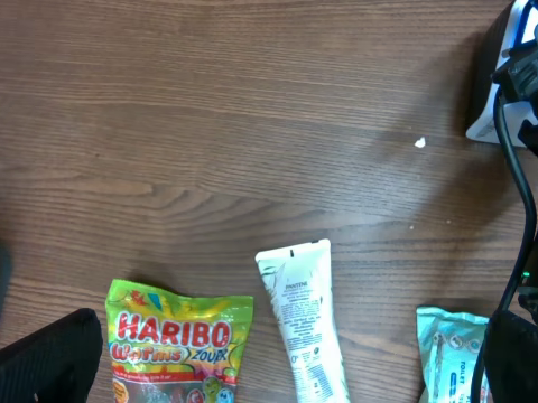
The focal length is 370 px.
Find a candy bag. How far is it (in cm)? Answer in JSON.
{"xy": [177, 335], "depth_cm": 34.8}
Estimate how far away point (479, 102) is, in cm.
34.8
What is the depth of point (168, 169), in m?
0.397
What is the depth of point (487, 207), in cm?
37.4
